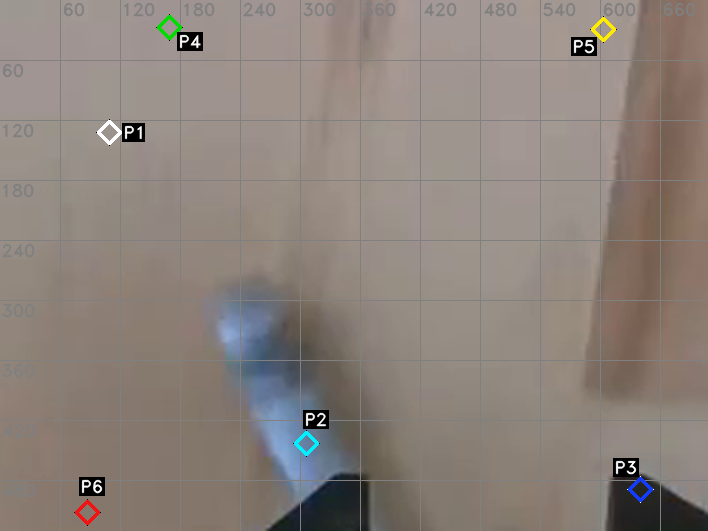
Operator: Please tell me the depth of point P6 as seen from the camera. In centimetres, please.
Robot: ~11.7 centimetres.
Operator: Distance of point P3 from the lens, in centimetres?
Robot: ~9.6 centimetres.
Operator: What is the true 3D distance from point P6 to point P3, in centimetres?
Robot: ~6.8 centimetres.
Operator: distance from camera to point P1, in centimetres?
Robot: ~12.0 centimetres.
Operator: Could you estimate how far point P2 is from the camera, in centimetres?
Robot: ~12.1 centimetres.
